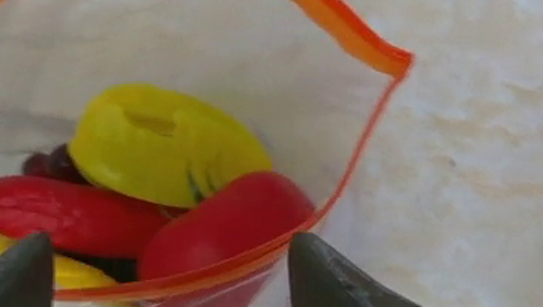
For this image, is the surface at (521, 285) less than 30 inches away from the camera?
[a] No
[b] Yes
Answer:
[b]
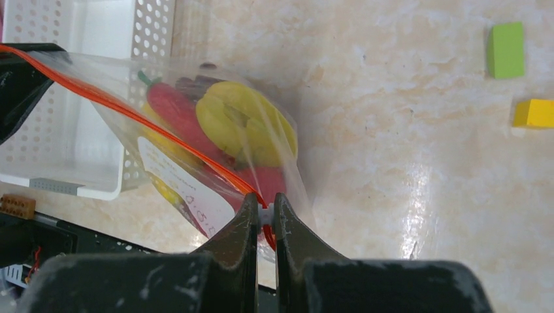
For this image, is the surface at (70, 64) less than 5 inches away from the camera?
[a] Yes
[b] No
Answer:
[b]
